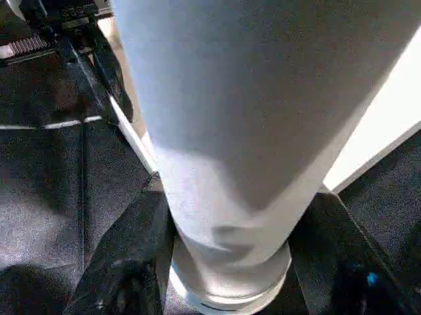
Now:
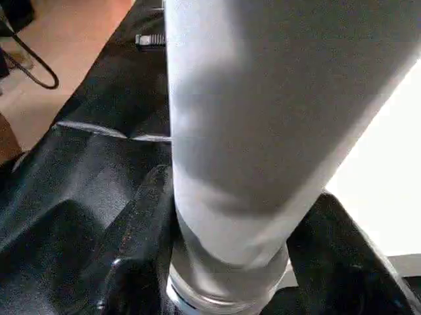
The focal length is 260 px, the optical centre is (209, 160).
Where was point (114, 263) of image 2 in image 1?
on the gripper
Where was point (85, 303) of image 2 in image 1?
on the gripper
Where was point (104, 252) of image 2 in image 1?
on the gripper
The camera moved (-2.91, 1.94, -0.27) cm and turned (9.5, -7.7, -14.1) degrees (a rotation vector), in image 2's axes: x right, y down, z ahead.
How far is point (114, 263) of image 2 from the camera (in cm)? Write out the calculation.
Same point in image 1: it moves with the camera, so can't triangulate
Depth by eye ≈ 5.9 cm
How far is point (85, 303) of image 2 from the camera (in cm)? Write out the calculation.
Same point in image 1: it moves with the camera, so can't triangulate
Depth by eye ≈ 5.3 cm
